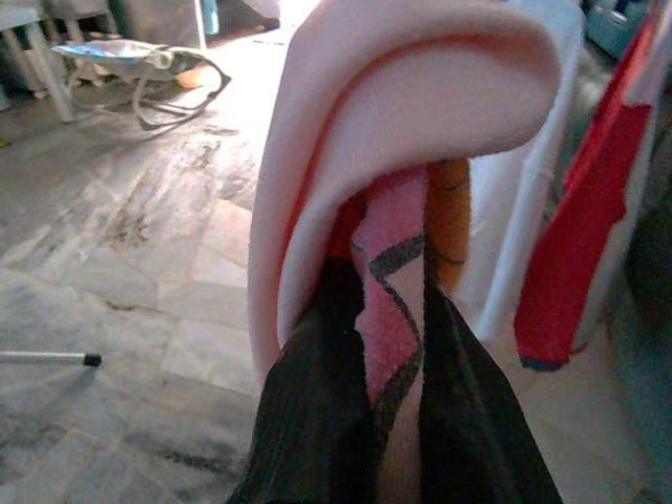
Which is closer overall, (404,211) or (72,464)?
(404,211)

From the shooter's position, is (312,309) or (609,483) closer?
(312,309)

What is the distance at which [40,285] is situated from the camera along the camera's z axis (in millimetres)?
1060

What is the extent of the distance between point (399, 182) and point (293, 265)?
0.079 feet

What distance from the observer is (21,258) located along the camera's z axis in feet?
3.731

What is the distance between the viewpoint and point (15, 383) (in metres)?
0.856

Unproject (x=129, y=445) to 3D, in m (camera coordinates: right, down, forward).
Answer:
(-0.374, 0.358, 0.771)

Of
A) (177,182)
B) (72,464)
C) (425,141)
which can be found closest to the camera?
(425,141)

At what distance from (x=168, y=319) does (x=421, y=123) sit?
1.017 m

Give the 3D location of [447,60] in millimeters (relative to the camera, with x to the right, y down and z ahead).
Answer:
(17, -28, 63)

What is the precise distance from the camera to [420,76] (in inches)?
2.46

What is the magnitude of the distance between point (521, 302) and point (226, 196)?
1.039m

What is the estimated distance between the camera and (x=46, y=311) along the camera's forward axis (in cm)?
99.3

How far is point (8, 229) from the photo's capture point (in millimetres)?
1240

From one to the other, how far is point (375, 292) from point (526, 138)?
0.034m

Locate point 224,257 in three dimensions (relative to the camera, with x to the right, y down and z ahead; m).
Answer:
(-0.299, 0.022, 1.148)

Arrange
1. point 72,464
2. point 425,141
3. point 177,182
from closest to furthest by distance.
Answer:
point 425,141 → point 72,464 → point 177,182

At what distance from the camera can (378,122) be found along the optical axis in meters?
0.062

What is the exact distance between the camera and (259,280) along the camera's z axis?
0.084 metres

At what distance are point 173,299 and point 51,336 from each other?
264 millimetres

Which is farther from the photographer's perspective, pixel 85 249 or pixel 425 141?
pixel 85 249

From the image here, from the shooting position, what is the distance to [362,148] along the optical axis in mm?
63
